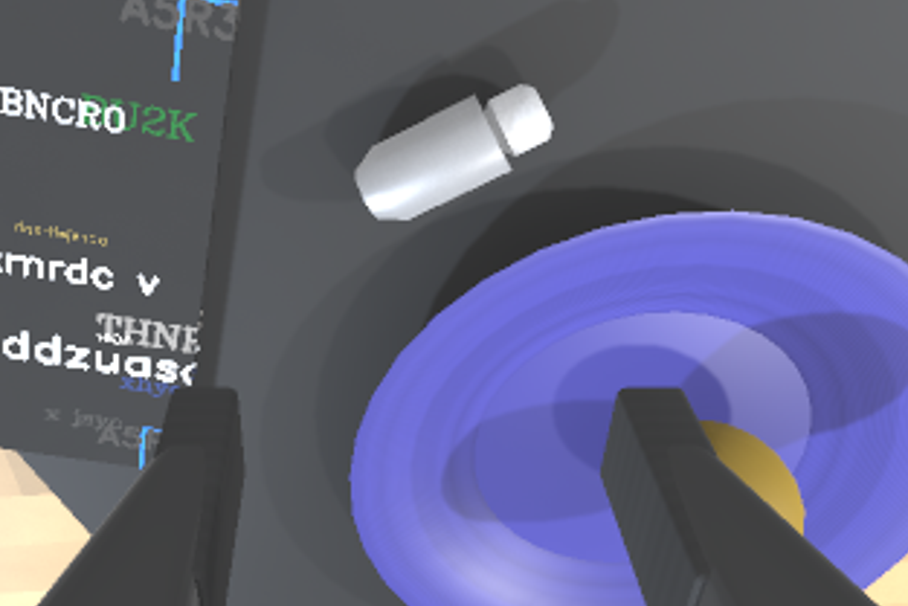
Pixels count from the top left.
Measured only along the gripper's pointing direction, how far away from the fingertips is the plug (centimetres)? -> 10.1
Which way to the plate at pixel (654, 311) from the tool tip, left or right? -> right
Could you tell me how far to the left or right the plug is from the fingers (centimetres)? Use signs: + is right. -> 1.5
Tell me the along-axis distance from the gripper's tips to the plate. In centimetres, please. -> 11.6
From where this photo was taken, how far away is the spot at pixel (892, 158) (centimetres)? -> 22.6
